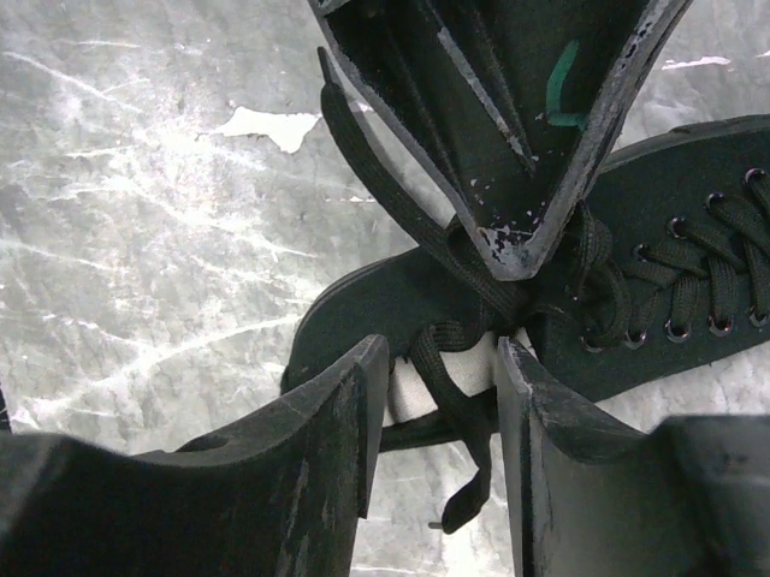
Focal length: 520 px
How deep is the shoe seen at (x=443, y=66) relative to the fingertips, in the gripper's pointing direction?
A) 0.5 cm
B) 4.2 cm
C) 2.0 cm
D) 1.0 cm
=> C) 2.0 cm
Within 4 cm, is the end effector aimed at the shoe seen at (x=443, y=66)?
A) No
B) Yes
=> A) No
